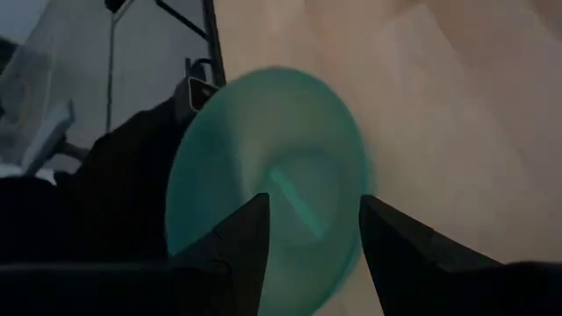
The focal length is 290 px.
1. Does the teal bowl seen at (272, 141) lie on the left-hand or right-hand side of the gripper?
left
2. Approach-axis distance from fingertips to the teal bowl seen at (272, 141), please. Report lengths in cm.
14.3 cm
